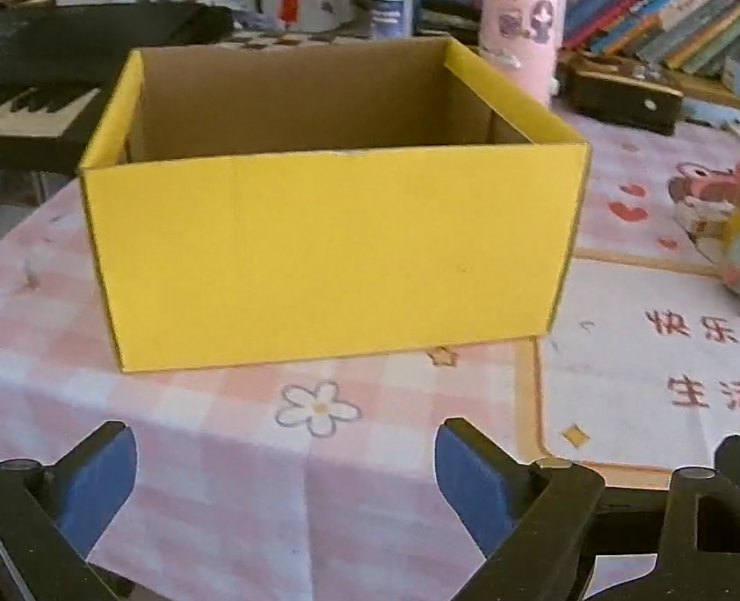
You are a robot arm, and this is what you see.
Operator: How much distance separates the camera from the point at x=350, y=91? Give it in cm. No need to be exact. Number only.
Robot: 47
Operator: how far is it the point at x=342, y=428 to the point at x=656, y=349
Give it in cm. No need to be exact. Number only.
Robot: 20
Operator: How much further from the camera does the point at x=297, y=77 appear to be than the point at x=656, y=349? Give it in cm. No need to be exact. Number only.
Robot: 9
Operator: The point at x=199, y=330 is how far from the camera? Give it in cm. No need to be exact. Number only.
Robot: 32
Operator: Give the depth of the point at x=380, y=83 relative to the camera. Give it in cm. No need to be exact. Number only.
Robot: 47
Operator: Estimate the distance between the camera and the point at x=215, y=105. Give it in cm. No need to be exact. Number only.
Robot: 46
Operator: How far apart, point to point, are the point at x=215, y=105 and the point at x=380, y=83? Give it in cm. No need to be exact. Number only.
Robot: 12
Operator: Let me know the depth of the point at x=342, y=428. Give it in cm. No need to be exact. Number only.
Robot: 31
